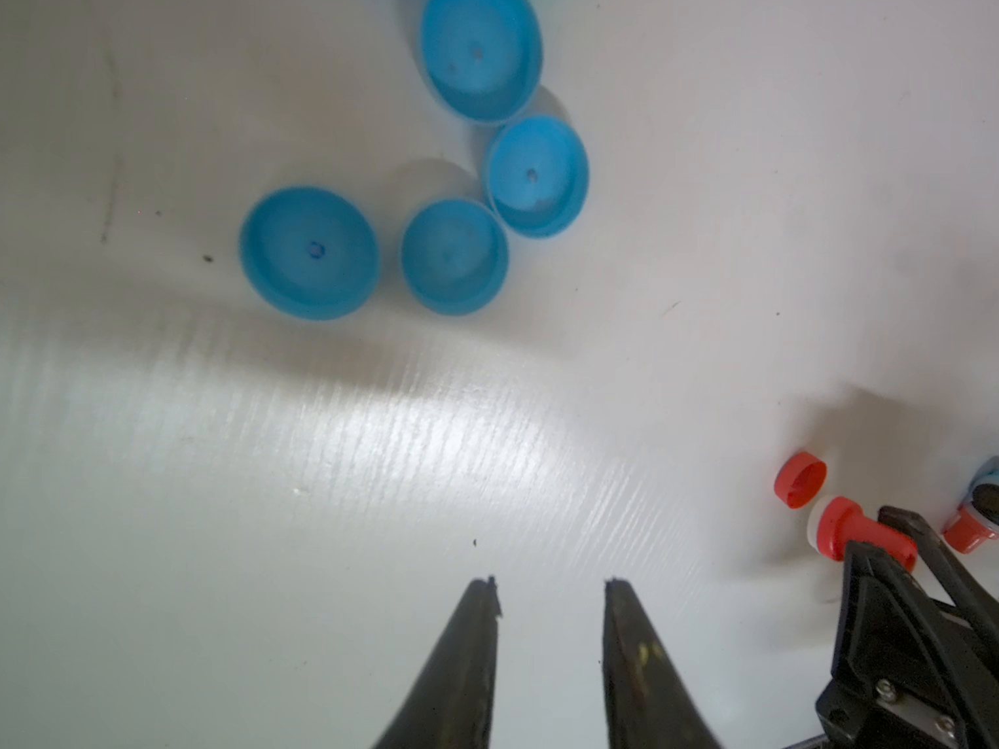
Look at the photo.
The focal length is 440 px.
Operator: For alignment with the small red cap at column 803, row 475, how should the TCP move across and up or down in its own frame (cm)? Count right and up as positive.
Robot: 12.3, -5.8
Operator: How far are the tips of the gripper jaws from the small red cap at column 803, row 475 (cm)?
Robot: 17.1
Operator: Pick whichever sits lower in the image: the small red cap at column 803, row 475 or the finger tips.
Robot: the finger tips
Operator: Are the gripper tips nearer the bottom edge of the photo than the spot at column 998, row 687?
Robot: no
